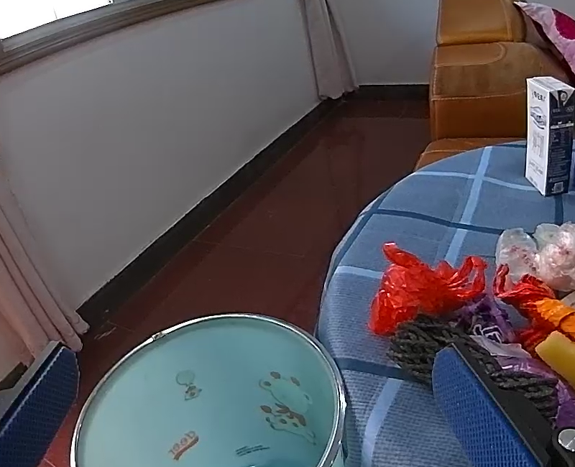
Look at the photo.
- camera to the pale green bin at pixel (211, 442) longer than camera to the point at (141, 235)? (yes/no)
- No.
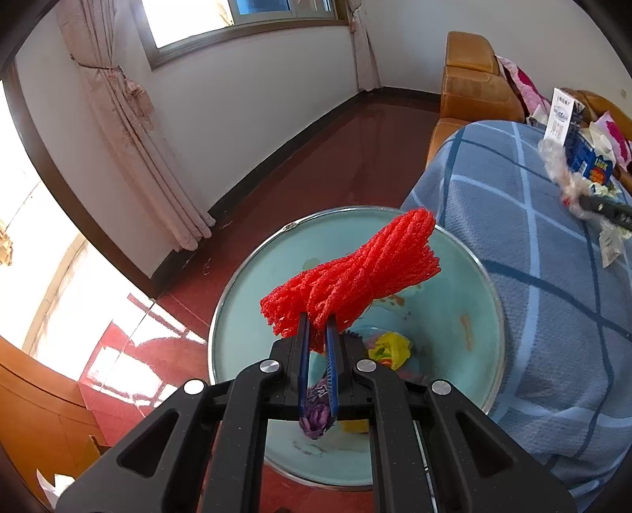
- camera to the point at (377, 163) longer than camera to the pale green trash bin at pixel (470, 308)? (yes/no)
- Yes.
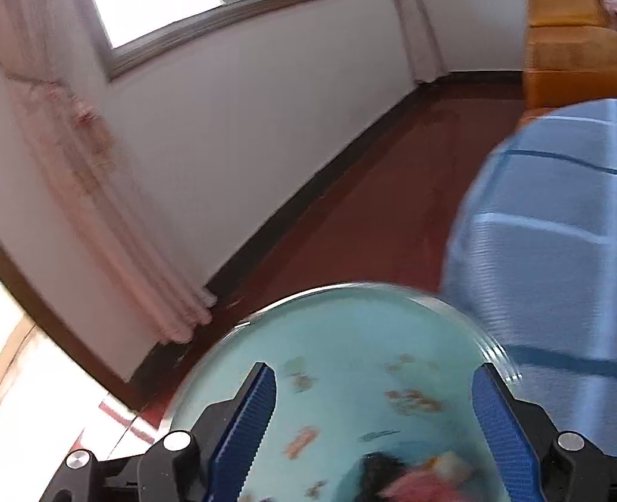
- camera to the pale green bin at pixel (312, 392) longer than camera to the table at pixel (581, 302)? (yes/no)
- Yes.
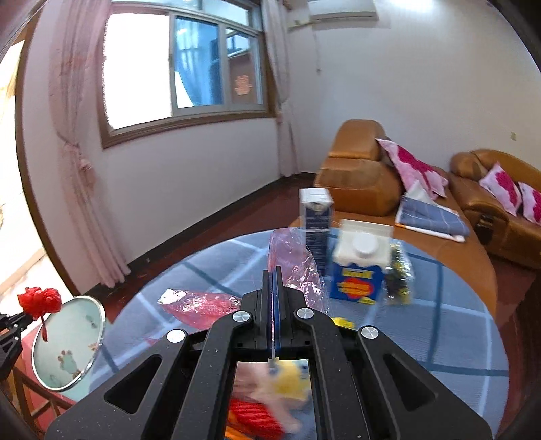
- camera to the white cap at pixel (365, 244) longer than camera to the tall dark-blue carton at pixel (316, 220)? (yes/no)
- No.
